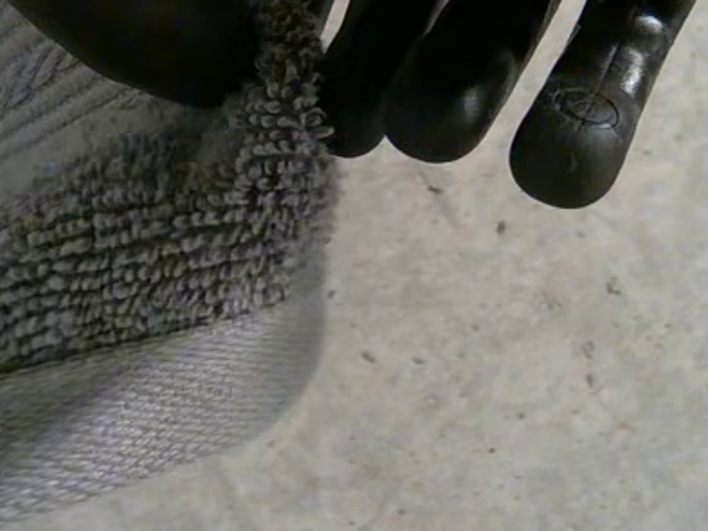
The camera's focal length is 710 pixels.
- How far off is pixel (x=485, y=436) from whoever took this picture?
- 57.5 cm.
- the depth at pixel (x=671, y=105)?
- 59.0 cm.
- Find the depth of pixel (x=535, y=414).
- 57.9 cm.
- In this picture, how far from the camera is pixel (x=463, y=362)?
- 57.3 cm.
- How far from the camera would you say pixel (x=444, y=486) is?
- 57.2 cm.
